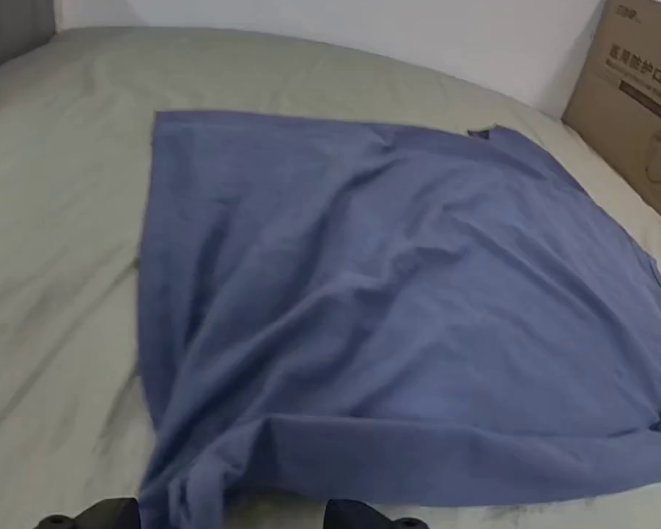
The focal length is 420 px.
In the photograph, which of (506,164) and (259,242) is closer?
(259,242)

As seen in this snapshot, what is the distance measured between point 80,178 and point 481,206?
1.300 ft

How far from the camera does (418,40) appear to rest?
1.054 m

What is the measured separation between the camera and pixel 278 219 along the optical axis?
32.3 centimetres

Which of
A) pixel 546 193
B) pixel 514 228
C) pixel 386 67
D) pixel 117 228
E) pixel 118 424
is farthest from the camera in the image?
pixel 386 67

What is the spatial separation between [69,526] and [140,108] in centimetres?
49.8

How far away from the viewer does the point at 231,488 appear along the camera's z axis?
0.145 metres

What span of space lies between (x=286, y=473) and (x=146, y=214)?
22.3 centimetres

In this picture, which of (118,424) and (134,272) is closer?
(118,424)

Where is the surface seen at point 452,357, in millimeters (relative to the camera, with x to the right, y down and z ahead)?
(82, 58, 266)

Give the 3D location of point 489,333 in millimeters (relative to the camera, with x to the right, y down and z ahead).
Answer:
(118, 47, 293)

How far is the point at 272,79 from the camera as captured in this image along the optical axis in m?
0.632

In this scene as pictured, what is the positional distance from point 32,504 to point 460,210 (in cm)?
41.7

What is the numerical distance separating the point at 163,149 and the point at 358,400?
0.301 meters

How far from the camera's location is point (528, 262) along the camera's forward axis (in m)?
0.377

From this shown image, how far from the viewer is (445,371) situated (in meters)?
0.256

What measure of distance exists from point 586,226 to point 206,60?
2.140 feet

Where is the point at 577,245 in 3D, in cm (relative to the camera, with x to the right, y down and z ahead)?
(29.6, -3.2, 45.4)

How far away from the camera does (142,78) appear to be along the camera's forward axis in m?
0.547

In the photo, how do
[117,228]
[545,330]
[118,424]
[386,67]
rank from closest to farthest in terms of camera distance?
[118,424] < [117,228] < [545,330] < [386,67]

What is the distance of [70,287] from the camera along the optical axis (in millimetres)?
224

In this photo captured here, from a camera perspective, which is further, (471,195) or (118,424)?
(471,195)

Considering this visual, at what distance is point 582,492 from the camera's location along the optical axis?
0.219 m
